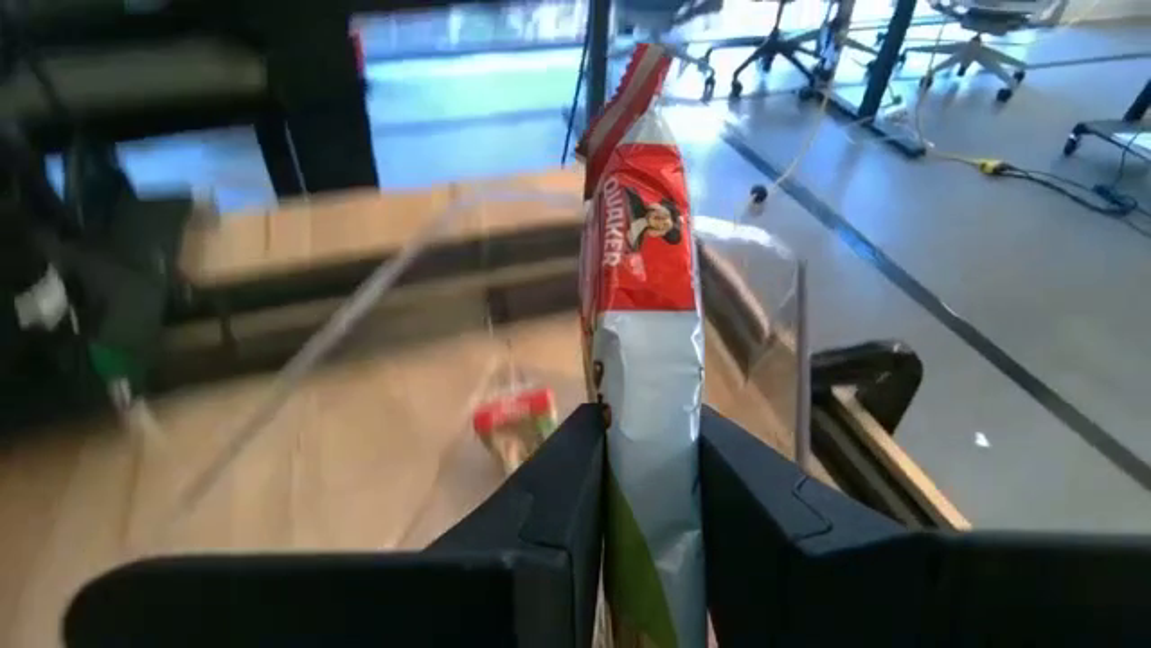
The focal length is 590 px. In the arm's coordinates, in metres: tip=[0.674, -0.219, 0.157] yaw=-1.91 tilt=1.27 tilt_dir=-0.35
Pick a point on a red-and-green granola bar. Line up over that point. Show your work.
Red-and-green granola bar: pixel (646, 342)
Spot straight below the gripper: (641, 424)
Error right in the picture: about 0.000 m
Error up in the picture: about 0.001 m
Picture right, in the arm's axes = (cos(yaw), sin(yaw)) = (cos(-1.91), sin(-1.91)) = (-0.333, -0.943)
Picture up, in the arm's axes = (-sin(yaw), cos(yaw)) = (0.943, -0.333)
Move = error right * picture right + error up * picture up = 0.000 * (-0.333, -0.943) + 0.001 * (0.943, -0.333) = (0.001, 0.000) m
New position = tip + move = (0.674, -0.219) + (0.001, 0.000) = (0.675, -0.219) m
Length of the move = sqrt(0.001^2 + 0.000^2) = 0.001 m
Lined up before moving (within 0.02 m)? 0.001 < 0.02, so yes
